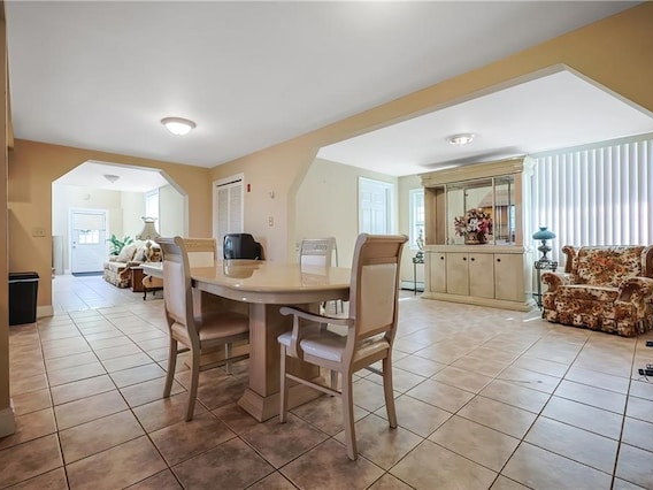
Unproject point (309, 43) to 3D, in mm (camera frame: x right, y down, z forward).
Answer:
(-121, -1401, 2246)

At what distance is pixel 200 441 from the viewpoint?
1600 millimetres

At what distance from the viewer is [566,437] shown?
66.2 inches

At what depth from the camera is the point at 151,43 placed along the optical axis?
221 centimetres

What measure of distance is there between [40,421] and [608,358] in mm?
4117

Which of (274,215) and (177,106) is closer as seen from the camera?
(177,106)

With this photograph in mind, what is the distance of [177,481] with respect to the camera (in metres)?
1.33

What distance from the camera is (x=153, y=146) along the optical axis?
15.4 ft

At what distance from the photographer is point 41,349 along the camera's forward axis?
116 inches

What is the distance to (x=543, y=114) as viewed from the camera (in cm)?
363

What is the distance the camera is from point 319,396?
208cm

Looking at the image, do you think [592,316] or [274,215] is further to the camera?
[274,215]

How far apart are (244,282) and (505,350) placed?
2589mm

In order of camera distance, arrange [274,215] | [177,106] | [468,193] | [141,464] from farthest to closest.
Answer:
[468,193], [274,215], [177,106], [141,464]

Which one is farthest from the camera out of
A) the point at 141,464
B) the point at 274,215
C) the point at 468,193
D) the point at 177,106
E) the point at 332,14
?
the point at 468,193

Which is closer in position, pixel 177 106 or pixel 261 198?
pixel 177 106

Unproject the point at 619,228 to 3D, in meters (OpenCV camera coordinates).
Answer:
(3.94, -0.22, 4.50)

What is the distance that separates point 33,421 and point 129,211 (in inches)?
398

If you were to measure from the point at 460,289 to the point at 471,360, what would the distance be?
2815 mm

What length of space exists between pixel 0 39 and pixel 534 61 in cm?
326

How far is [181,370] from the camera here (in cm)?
249

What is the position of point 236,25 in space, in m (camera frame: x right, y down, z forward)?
(-0.58, -1.40, 2.06)

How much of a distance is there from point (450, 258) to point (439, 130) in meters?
2.26
